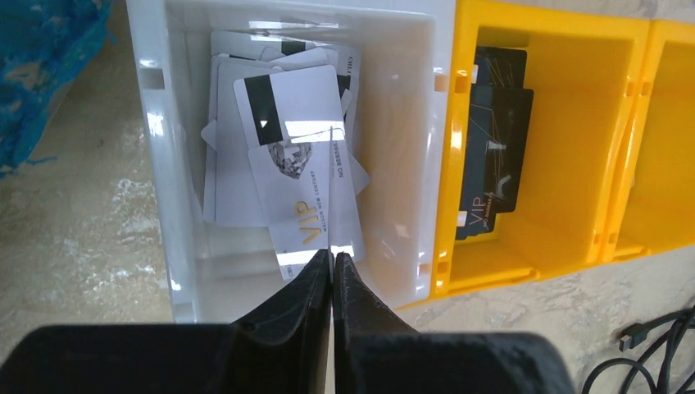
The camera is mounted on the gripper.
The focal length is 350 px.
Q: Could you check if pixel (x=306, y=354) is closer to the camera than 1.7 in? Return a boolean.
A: False
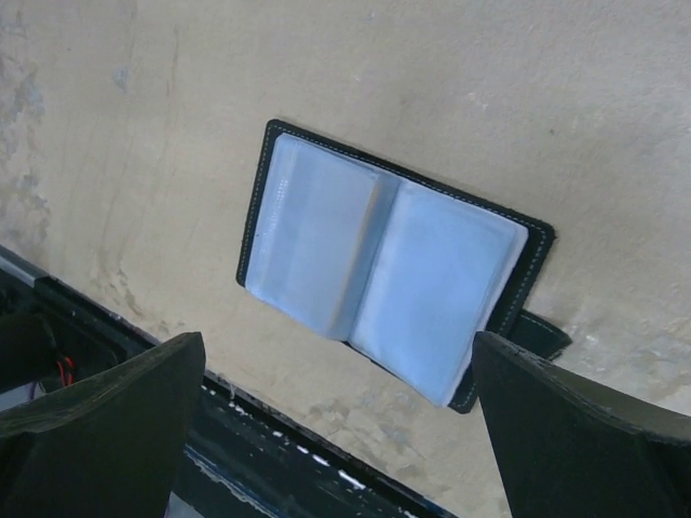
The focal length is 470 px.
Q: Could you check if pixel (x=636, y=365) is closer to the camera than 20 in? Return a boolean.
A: True
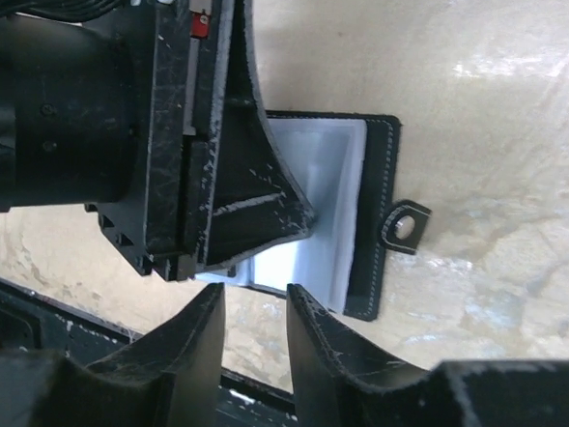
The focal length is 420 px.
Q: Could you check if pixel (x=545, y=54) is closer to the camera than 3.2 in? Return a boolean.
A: False
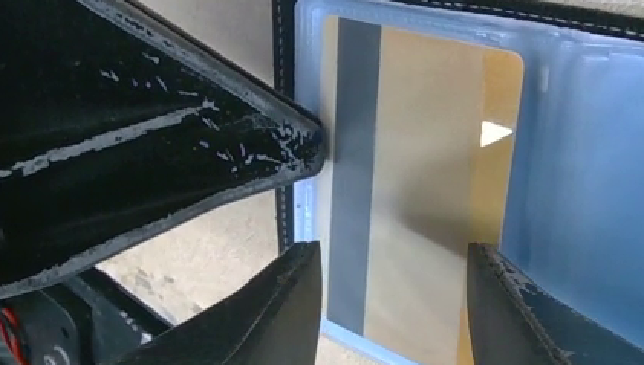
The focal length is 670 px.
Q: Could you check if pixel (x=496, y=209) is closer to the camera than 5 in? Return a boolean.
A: False
